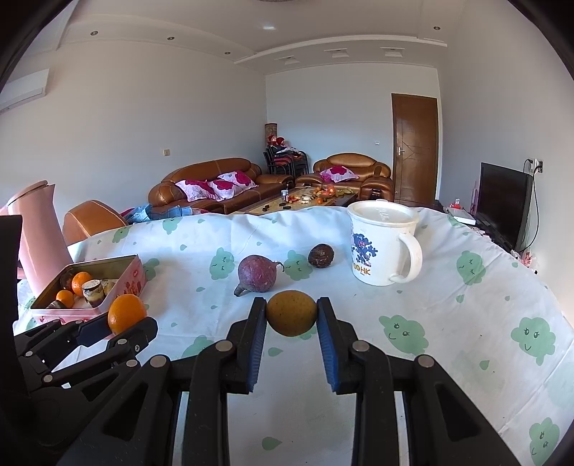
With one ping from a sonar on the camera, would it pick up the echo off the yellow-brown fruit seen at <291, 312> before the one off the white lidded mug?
yes
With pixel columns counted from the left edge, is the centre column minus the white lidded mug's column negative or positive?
negative
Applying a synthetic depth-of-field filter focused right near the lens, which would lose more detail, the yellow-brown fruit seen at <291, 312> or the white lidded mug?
the white lidded mug
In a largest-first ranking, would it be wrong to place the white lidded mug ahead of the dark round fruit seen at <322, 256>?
no
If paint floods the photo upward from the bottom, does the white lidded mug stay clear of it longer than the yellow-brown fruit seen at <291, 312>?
yes
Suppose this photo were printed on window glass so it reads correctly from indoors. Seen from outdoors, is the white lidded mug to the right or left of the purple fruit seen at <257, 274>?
left
